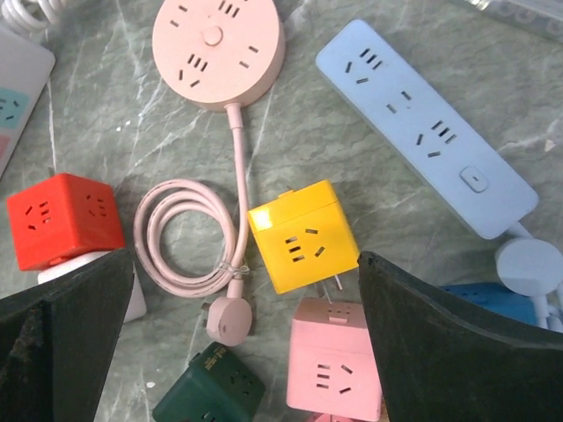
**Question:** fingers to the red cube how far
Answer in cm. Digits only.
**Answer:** 18.9

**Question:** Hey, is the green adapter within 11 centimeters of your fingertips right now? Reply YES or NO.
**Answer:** NO

